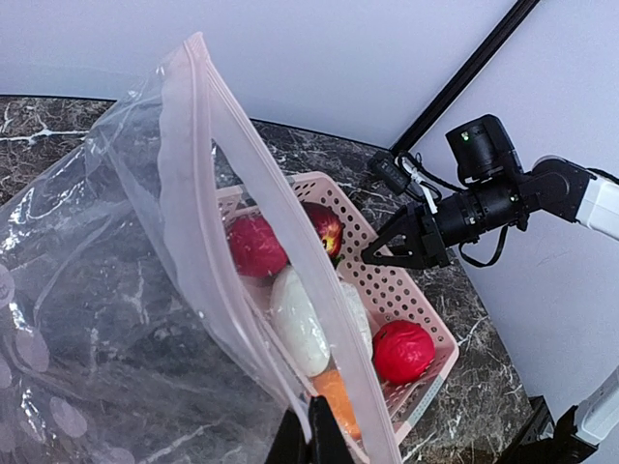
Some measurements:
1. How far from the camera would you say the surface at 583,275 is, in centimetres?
roughly 49 centimetres
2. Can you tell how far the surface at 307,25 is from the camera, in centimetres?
roughly 49 centimetres
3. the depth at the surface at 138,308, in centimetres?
roughly 29 centimetres
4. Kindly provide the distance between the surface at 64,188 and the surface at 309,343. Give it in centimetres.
roughly 32 centimetres
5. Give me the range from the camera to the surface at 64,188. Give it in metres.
roughly 0.32 metres
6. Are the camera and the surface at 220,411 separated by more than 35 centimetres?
no
